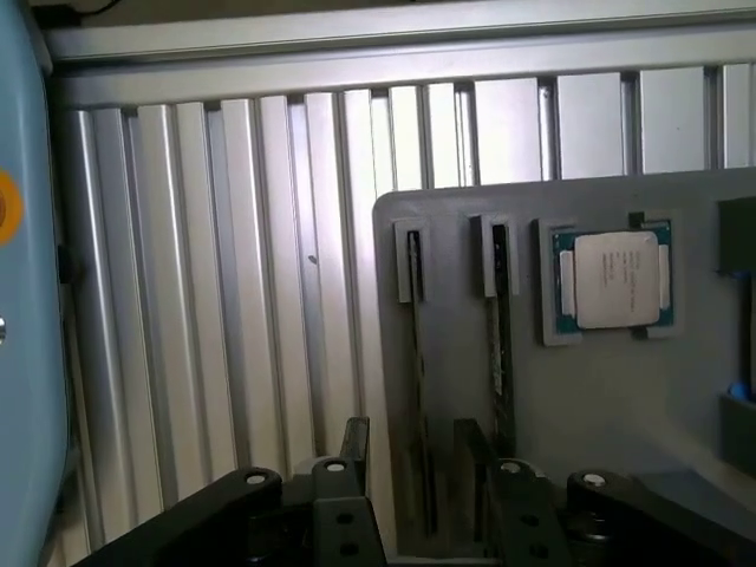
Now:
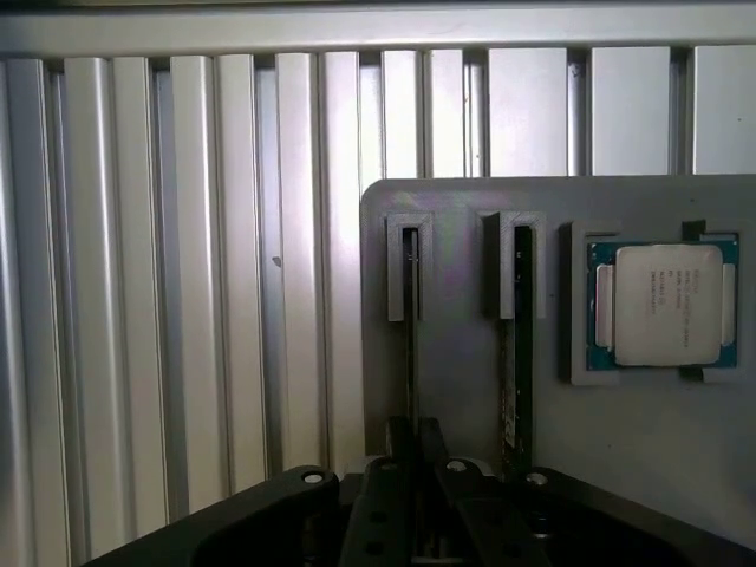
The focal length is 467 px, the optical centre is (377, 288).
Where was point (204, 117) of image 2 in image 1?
[250, 147]
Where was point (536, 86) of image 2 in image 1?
[513, 110]
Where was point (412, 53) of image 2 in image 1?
[414, 88]
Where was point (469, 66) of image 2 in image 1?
[460, 95]
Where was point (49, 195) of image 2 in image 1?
[131, 215]
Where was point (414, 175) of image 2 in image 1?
[418, 184]
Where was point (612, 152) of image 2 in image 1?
[577, 158]
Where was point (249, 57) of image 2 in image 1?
[283, 98]
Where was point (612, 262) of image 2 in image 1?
[572, 249]
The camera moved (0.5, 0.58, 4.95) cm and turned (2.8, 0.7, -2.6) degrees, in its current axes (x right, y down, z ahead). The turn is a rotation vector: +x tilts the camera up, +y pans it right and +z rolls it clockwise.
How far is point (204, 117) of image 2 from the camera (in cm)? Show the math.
Match in image 1: (250, 147)
Lens distortion: small
Corrected for the turn = (250, 147) rotated by (-2.8, -0.7, 2.6) degrees = (252, 165)
Disparity in x = 252 - 204 = 48 px
Pixels from centre = 252 - 377 = -125 px
Depth = (focal length · move right - pixels from centre · move ahead) / disparity = (467 · 0.5 - (-125) · 4.95) / 48 = (233.5 - (-618.75)) / 48 = 852.25 / 48 = 17.8 cm
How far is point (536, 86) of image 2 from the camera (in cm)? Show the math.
Match in image 1: (513, 110)
Lens distortion: small
Corrected for the turn = (513, 110) rotated by (-2.8, -0.7, 2.6) degrees = (512, 142)
Disparity in y = 142 - 86 = 56 px
Pixels from centre = 142 - 288 = -146 px
Depth = (focal length · move down - pixels from centre · move ahead) / disparity = (467 · 0.58 - (-146) · 4.95) / 56 = (270.86 - (-722.7)) / 56 = 993.56 / 56 = 17.7 cm
